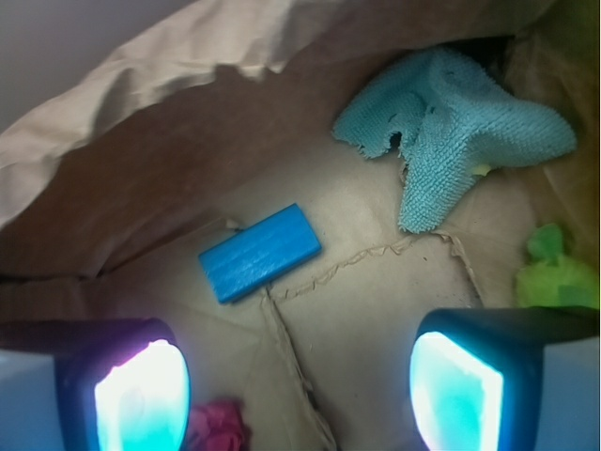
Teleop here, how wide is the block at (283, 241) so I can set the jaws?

1.2 inches

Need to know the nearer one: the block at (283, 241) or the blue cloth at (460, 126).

The blue cloth

